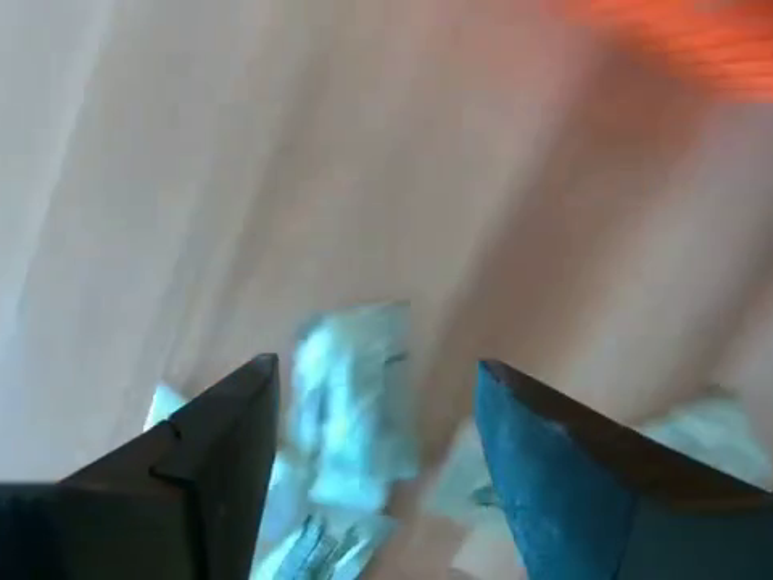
range to the orange bin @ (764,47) (centimetres) = 11
left or right from the jaws to the orange bin = right
vertical error from the tool axis to the orange bin, wrist view (centimetres) = up: 7
